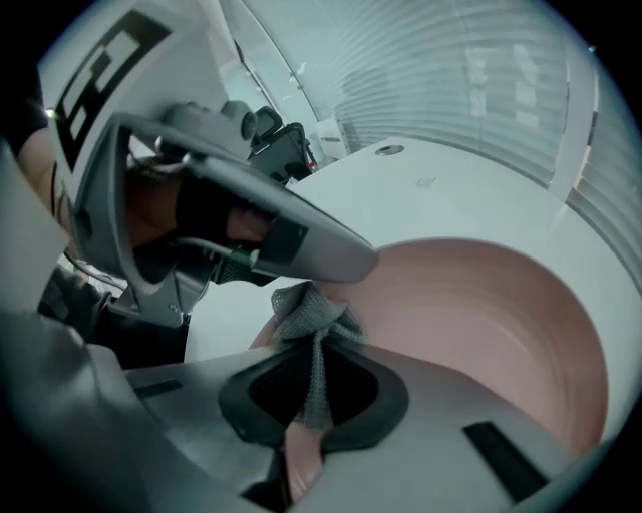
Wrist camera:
Query: For this image, determine the depth of pixel [394, 260]. In cm, please. Leave out the unit.
Result: 10.9
Query: For this image, determine the depth of pixel [332, 192]. In cm, please. Leave out the unit.
Result: 26.2
Query: For this image, determine the depth of pixel [448, 183]. In cm, please. Leave out the unit.
Result: 15.7
Query: For this image, determine the depth of pixel [404, 231]. In cm, please. Leave out the unit.
Result: 15.0
Query: For this image, determine the depth of pixel [317, 202]. In cm, please. Leave out the unit.
Result: 26.3
Query: For this image, determine the depth of pixel [375, 244]. In cm, please. Leave out the unit.
Result: 15.7
Query: What depth does the camera see pixel [376, 156] at in cm? Leave out the unit.
Result: 28.5
Query: Could you work out the distance between pixel [375, 244] and pixel [394, 260] in cm? Leave out the unit.
Result: 5.1
